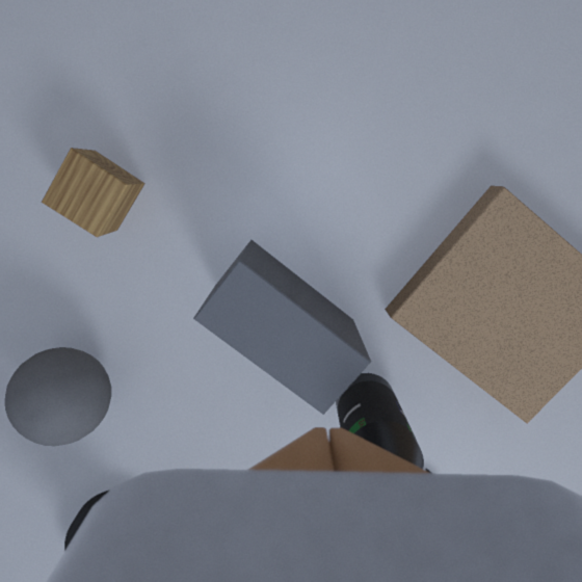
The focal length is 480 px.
Query: Is it the box located at 501,303 or the bottle that's closer to the gripper fingers?
Result: The bottle
Query: How far should the fingers shift up or down, in the wrist frame, to be in line with the block located at 93,191 in centimeters?
Result: Up by 7.0 cm
Query: Please estimate how far the box located at 285,327 lies ahead of the gripper tips along its pointing axis. Measure in centimeters.
Result: Roughly 11.9 cm
Query: would 33 cm of forward travel leave the gripper short of pixel 140,469
Reply YES or NO.
Result: NO
Query: Need to align with pixel 355,72: what's my horizontal and vertical correction in centimeters?
Result: Right by 2.7 cm; up by 14.5 cm
